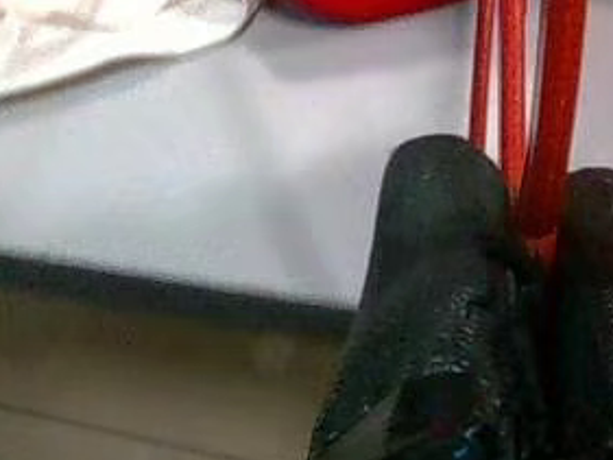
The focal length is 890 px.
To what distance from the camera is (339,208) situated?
215 millimetres

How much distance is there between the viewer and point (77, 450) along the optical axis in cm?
99.7

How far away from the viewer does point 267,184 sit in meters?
0.225

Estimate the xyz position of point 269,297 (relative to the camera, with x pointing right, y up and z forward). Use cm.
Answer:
(-0.8, -1.5, 20.4)

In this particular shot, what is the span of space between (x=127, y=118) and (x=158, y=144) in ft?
0.051

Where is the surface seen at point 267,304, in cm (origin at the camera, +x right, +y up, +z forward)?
(-0.9, -1.6, 20.5)

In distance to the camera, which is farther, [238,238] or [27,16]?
[27,16]

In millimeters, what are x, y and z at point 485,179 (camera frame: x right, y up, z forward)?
(16, 5, 81)

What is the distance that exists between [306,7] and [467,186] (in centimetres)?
18.5

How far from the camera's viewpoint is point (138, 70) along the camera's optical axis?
265 mm

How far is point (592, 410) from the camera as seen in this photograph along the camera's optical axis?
0.061 meters

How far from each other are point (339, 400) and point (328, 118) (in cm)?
17.6

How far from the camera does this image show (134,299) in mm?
222

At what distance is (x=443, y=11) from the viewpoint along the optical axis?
25.4cm

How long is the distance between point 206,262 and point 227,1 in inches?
3.90

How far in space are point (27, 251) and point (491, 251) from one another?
17.6 centimetres

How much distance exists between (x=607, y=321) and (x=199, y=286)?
0.504ft

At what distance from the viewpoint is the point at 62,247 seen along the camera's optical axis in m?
0.226

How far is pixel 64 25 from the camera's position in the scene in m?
0.274
